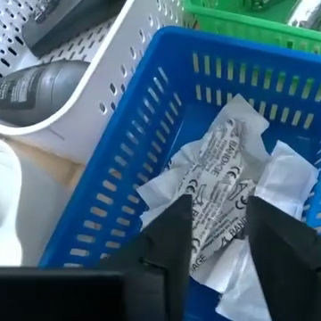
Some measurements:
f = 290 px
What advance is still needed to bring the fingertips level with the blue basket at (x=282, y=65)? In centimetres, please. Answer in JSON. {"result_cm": 5.6}
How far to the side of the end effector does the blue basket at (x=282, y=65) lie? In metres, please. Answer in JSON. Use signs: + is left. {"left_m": -0.033}
